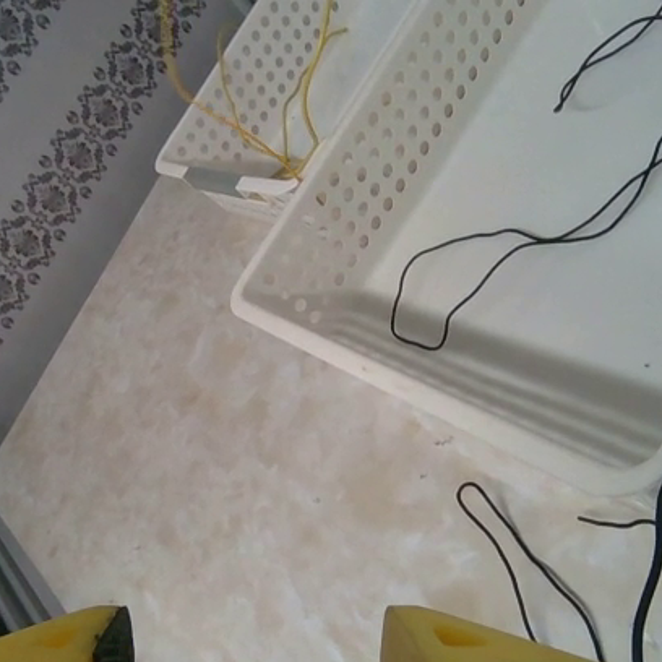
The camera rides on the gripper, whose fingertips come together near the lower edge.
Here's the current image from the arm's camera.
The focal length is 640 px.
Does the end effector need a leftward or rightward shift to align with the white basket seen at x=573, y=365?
Right.

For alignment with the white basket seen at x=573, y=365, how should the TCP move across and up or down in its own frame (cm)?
15.7 cm to the right, 4.9 cm down.

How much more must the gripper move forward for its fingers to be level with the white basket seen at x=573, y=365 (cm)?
21.6 cm.

